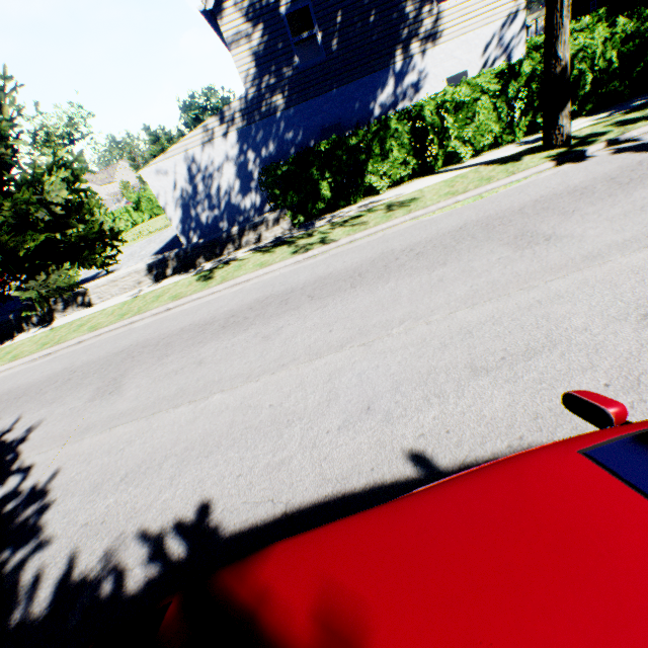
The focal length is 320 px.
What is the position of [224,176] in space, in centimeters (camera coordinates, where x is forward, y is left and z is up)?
(1316, 405, 599)

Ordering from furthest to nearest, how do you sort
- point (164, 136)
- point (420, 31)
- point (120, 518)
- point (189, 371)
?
point (164, 136) > point (420, 31) > point (189, 371) > point (120, 518)

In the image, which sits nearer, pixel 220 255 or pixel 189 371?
pixel 189 371

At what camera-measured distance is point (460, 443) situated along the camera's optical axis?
2.93 metres

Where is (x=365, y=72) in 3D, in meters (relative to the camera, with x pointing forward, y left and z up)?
(11.86, -1.50, 9.21)

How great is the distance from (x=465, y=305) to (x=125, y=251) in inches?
941

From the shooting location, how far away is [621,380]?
2908 mm

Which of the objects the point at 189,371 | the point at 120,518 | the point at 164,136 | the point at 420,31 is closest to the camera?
the point at 120,518

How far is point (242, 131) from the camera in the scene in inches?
489

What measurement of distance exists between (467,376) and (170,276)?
35.2 feet

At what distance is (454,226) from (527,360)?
438cm

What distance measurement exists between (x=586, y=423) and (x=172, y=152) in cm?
1478

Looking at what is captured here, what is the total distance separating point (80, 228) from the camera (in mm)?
10836

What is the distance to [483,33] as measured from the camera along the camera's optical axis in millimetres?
11609

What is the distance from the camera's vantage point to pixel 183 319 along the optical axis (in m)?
7.86

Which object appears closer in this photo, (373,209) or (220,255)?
(373,209)

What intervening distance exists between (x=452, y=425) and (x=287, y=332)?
10.6ft

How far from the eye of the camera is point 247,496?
127 inches

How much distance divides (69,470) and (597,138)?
1294 centimetres

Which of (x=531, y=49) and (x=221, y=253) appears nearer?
(x=221, y=253)

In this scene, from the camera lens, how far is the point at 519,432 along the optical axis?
2.83 m

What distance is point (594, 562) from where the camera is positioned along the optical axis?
2.72 feet

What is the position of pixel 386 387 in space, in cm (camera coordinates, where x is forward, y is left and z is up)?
(379, -73, -74)
